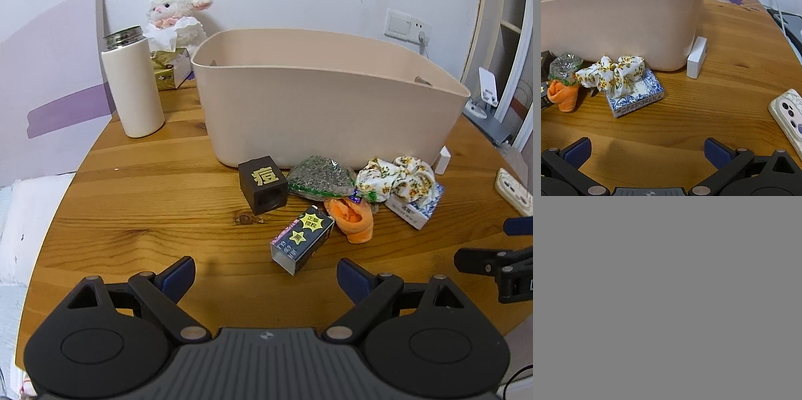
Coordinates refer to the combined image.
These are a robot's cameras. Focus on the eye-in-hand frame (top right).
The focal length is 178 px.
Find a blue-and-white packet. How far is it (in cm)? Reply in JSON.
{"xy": [637, 95], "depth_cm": 19.3}
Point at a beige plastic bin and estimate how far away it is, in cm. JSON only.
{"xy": [613, 26], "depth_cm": 19.0}
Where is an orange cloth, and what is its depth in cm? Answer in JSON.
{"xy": [564, 95], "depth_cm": 19.3}
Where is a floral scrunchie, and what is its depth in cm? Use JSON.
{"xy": [616, 73], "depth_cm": 18.5}
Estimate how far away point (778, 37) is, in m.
0.32
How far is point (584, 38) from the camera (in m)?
0.21
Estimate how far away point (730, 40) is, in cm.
29.3
